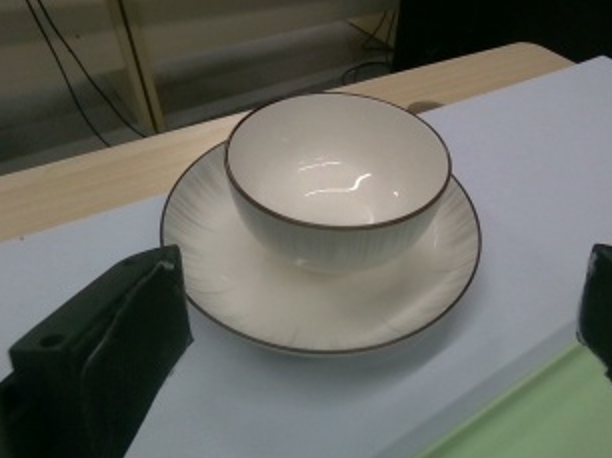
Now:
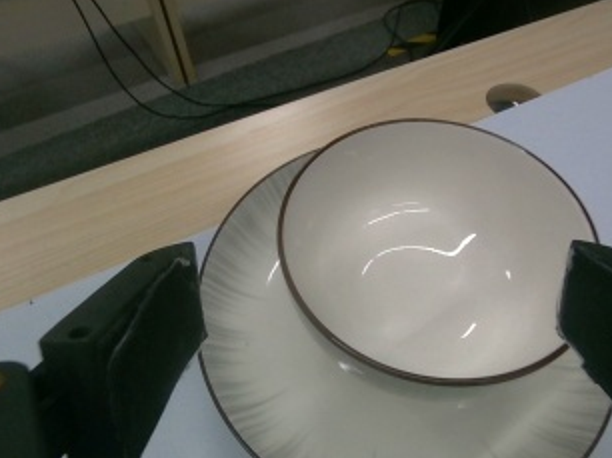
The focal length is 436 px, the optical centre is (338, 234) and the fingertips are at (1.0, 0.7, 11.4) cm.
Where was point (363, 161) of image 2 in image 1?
[289, 119]
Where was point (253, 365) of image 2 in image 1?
[208, 271]
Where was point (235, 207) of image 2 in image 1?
[194, 162]
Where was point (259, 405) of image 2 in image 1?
[213, 293]
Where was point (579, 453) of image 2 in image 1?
[441, 311]
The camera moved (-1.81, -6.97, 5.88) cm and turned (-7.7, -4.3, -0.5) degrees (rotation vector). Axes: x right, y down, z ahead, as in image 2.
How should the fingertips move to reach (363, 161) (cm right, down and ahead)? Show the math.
In image 1: (289, 119)
Lens distortion: small
Without the rotation = (289, 119) rotated by (7.7, 4.3, 0.5) degrees = (322, 54)
Disparity in y = 54 - 161 = -107 px
Pixels from centre = 54 - 234 = -180 px
Depth = (focal length × move down - pixels from centre × move ahead) / disparity = (436 × (-6.97) - (-180) × 5.88) / (-107) = (-3038.92 - (-1058.4)) / (-107) = -1980.52 / (-107) = 18.5 cm
Right of the camera = (x - centre x) × depth / focal length = (363 - 338) × 18.5 / 436 = 1.1 cm
Down from the camera = (y - centre y) × depth / focal length = (161 - 234) × 18.5 / 436 = -3.1 cm
From the fingertips = (right, down, depth) - fingertips = (1.1, -3.1, 18.5) - (1.0, 0.7, 11.4) = (0.1, -3.8, 7.1) cm
Between the fingers? no
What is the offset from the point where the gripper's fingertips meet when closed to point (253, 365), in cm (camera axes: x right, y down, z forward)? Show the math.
In image 1: (208, 271)
Lens distortion: small
Without the rotation = (208, 271) rotated by (7.7, 4.3, 0.5) degrees = (243, 211)
Disparity in y = 211 - 365 = -154 px
Pixels from centre = 211 - 234 = -23 px
Depth = (focal length × move down - pixels from centre × move ahead) / disparity = (436 × (-6.97) - (-23) × 5.88) / (-154) = (-3038.92 - (-135.24)) / (-154) = -2903.68 / (-154) = 18.9 cm
Right of the camera = (x - centre x) × depth / focal length = (253 - 338) × 18.9 / 436 = -3.7 cm
Down from the camera = (y - centre y) × depth / focal length = (365 - 234) × 18.9 / 436 = 5.7 cm
From the fingertips = (right, down, depth) - fingertips = (-3.7, 5.7, 18.9) - (1.0, 0.7, 11.4) = (-4.7, 5.0, 7.5) cm
Between the fingers? no
